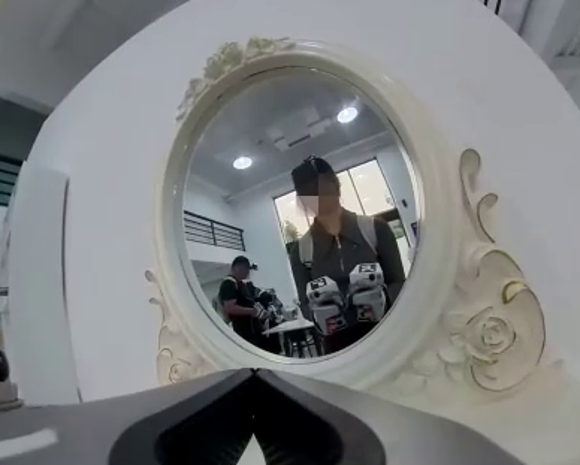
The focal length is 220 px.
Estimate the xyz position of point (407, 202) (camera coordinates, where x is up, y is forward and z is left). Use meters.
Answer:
(0.045, 0.310, -0.166)

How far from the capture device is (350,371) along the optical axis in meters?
0.255

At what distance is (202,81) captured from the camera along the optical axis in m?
0.446

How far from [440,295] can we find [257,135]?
1.339 ft

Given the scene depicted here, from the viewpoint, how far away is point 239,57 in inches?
16.55

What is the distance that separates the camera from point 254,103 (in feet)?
1.477

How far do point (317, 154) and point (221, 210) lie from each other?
208mm

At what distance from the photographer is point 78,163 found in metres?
0.844

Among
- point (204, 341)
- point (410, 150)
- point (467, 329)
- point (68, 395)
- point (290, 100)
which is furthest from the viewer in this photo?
point (68, 395)

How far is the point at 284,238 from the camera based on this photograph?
0.380 meters

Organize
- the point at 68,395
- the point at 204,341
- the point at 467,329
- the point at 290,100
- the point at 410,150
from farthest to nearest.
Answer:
1. the point at 68,395
2. the point at 290,100
3. the point at 204,341
4. the point at 410,150
5. the point at 467,329

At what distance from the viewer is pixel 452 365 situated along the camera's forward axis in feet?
0.737

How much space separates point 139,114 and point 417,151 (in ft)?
2.667

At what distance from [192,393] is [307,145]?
1.309ft

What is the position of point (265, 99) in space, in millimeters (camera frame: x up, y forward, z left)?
(277, 442, 45)

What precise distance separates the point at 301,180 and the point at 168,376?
0.456 m

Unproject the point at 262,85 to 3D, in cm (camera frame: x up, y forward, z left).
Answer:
(31.4, 44.7, 5.1)

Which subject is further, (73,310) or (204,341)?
(73,310)

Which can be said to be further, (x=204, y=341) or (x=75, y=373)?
(x=75, y=373)

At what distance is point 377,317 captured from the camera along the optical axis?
28.5 centimetres

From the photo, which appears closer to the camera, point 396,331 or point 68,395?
point 396,331

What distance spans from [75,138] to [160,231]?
1270mm

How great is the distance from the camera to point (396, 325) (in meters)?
0.252
